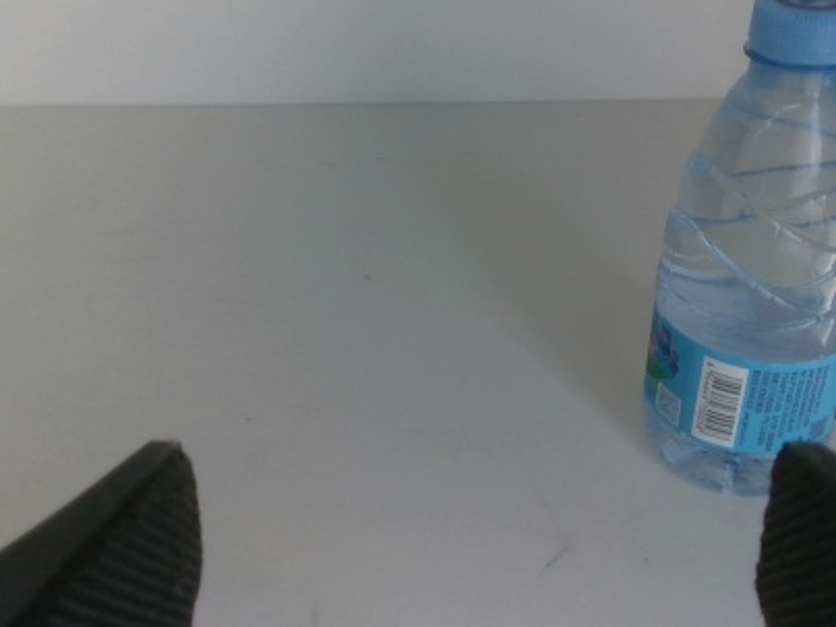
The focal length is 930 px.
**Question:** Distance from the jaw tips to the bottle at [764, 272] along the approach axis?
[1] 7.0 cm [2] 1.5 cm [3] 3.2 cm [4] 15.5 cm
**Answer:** [4]

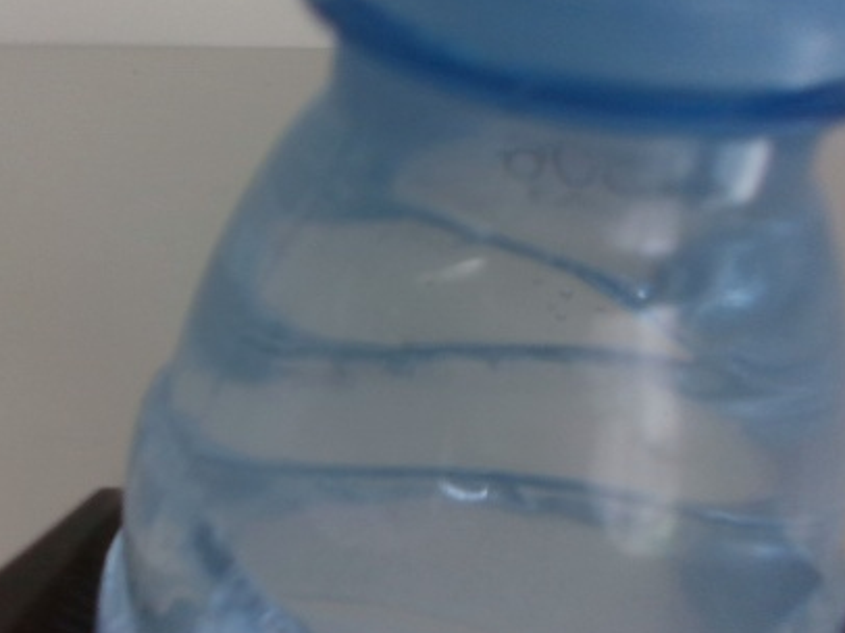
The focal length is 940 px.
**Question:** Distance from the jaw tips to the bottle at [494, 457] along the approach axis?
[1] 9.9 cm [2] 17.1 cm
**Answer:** [1]

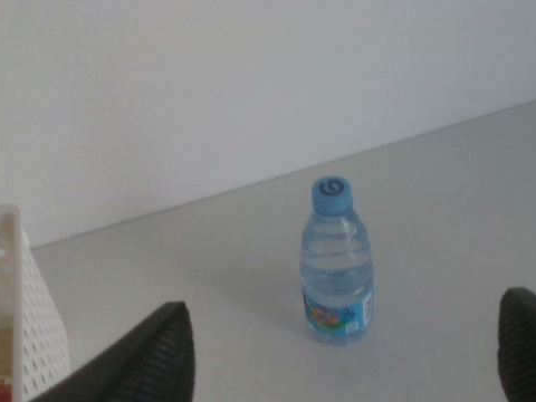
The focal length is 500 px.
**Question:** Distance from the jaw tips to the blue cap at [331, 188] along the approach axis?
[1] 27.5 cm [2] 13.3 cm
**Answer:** [1]

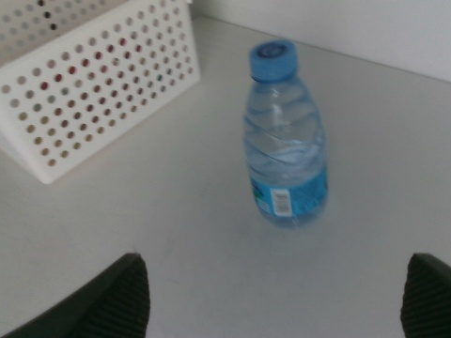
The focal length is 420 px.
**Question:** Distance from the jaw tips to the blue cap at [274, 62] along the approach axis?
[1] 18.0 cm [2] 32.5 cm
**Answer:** [1]

